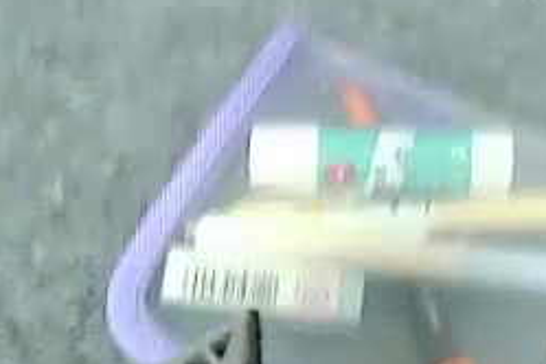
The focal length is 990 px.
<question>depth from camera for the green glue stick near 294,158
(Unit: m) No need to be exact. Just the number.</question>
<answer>0.31</answer>
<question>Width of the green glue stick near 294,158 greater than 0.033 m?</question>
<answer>No</answer>
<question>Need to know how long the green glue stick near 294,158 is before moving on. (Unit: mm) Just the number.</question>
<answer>82</answer>
